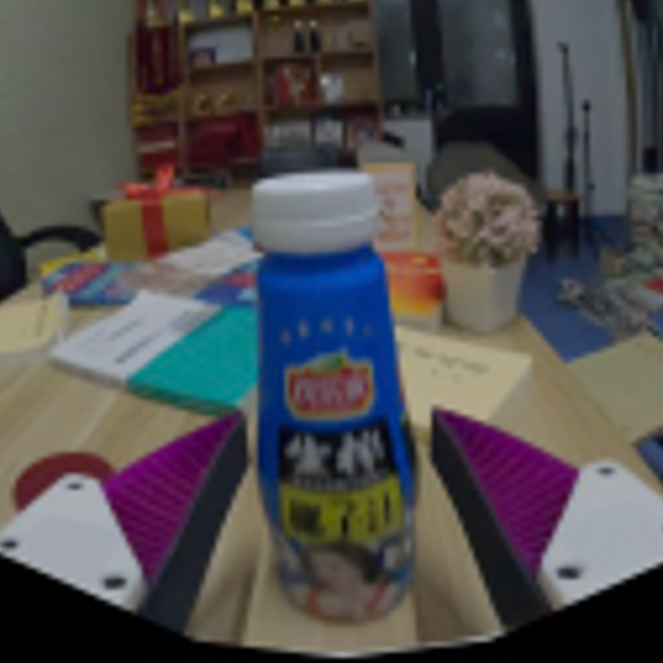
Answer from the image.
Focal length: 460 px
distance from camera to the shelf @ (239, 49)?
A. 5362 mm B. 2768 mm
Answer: B
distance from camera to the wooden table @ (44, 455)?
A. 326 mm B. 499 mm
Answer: A
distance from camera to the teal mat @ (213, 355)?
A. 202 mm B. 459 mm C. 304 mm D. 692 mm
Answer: B
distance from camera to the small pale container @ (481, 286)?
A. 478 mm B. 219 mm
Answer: A
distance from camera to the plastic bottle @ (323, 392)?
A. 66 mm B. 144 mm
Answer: B
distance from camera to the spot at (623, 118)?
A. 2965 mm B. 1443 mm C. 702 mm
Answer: A
